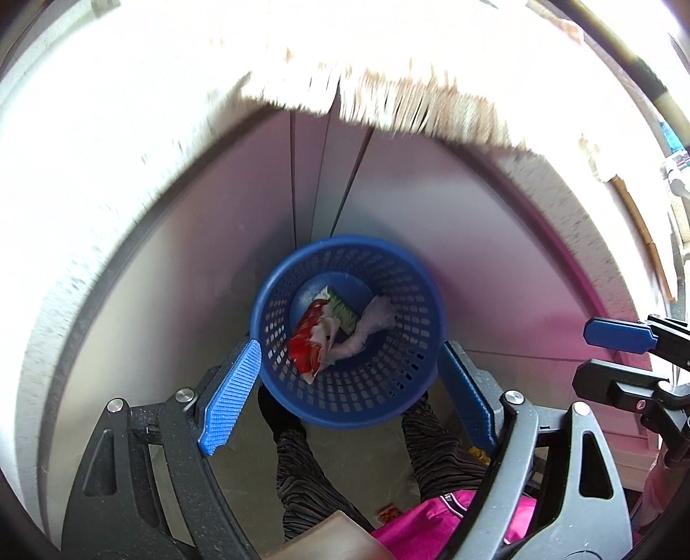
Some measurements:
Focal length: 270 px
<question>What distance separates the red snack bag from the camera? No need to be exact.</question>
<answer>The range from the camera to the red snack bag is 45 centimeters.</answer>
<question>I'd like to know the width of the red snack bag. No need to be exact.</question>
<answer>The real-world width of the red snack bag is close to 7 centimeters.</answer>
